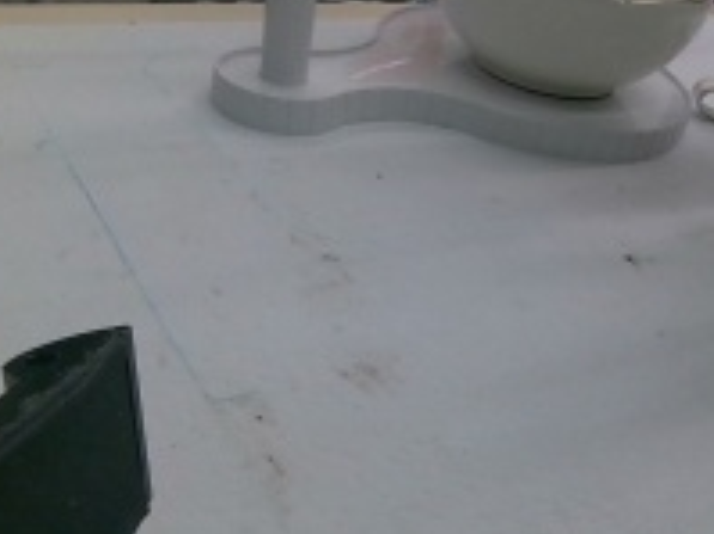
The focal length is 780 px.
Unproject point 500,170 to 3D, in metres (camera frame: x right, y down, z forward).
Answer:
(0.061, -0.041, 0.329)

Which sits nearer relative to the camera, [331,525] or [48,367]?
[48,367]

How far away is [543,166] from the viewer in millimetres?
339

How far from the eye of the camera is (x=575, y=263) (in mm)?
277

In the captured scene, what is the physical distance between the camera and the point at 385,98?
0.347m

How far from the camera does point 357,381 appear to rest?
21.1 cm

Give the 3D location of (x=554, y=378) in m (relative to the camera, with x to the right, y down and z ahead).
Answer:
(0.058, 0.033, 0.223)

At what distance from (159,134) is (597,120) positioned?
192mm

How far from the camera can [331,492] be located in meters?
0.179

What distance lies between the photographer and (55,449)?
0.071 meters

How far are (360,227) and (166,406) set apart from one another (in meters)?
0.106

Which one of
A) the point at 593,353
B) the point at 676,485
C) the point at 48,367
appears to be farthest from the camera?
the point at 593,353

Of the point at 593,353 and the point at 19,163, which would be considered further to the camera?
the point at 19,163

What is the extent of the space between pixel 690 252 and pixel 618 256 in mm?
34

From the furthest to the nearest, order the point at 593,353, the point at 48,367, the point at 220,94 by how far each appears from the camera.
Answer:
the point at 220,94
the point at 593,353
the point at 48,367

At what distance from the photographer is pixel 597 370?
0.229 m

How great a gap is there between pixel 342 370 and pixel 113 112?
16.6cm

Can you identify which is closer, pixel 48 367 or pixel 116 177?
pixel 48 367

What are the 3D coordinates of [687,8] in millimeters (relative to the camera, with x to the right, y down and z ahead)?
(141, -110, 330)

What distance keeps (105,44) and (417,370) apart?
24.2 cm

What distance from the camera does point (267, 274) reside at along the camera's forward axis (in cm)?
24.6

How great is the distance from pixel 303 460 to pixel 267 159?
150 millimetres

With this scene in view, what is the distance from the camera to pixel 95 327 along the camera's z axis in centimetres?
21.6
